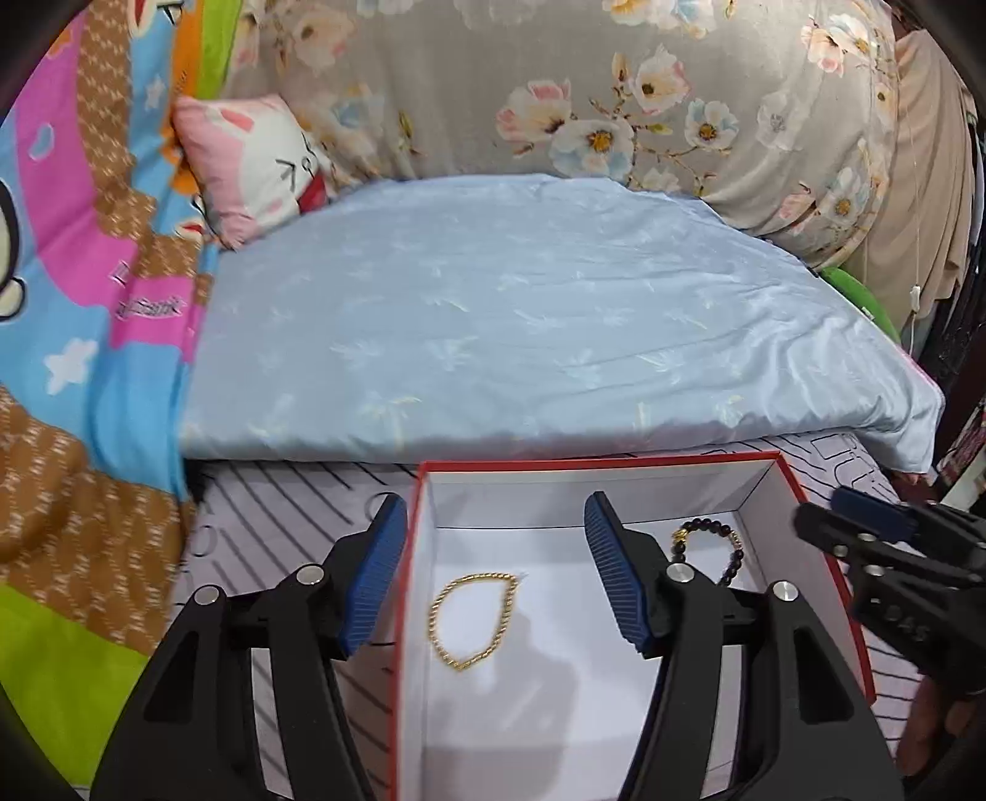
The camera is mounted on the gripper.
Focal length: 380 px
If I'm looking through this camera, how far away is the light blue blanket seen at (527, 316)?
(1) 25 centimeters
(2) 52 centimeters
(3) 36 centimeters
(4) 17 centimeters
3
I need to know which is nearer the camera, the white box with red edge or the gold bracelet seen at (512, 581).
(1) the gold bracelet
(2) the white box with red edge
2
